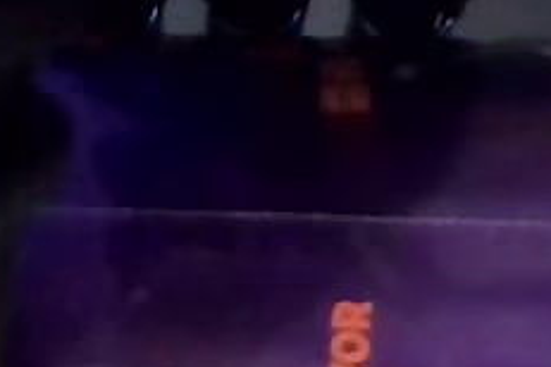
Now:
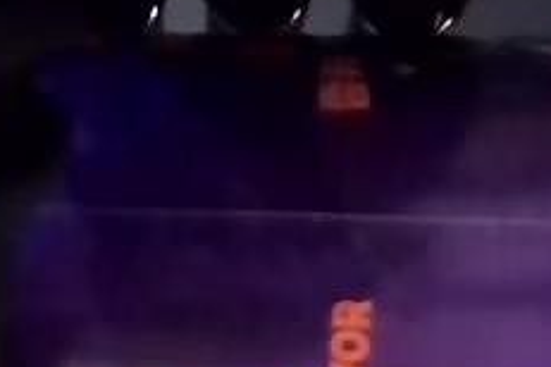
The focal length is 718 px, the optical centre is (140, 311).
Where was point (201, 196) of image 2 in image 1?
moved
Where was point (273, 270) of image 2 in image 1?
moved
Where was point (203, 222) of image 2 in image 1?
moved
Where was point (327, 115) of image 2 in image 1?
on the gripper
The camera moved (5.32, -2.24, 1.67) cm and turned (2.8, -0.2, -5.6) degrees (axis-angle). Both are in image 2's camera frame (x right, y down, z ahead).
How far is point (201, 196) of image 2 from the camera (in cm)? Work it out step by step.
Match in image 1: it moved, so can't triangulate
Depth by eye ≈ 7.0 cm
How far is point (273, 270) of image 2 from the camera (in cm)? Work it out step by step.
Match in image 1: it moved, so can't triangulate
Depth by eye ≈ 6.9 cm
